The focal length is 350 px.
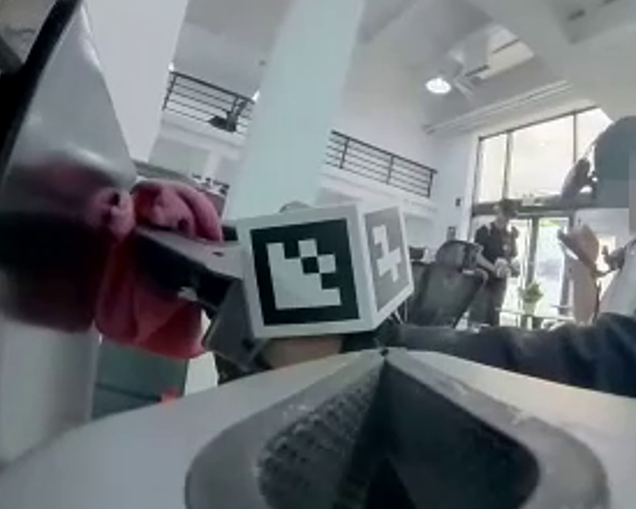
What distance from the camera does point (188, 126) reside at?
5858 mm

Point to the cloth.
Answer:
(165, 322)

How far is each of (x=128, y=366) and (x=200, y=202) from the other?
46.88 inches

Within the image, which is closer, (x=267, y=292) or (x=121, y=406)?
(x=267, y=292)

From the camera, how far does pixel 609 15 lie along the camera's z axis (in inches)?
50.01

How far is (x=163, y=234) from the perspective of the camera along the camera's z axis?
238 mm

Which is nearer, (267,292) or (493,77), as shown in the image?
(267,292)

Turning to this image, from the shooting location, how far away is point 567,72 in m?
1.698

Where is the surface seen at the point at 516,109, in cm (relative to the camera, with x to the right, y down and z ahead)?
(379.4, -269.3, 559.0)

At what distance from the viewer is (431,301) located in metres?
2.006

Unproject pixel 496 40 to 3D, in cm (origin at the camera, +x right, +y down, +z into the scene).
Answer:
(290.6, -349.8, 456.9)

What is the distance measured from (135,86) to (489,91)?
20.114 ft

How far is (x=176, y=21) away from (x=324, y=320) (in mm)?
3745

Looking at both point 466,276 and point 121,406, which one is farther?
point 466,276

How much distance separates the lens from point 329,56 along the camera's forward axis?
93.5 cm

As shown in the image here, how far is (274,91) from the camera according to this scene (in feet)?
2.904

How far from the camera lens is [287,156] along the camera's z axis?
91.5cm

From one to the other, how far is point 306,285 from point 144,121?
3.876 m
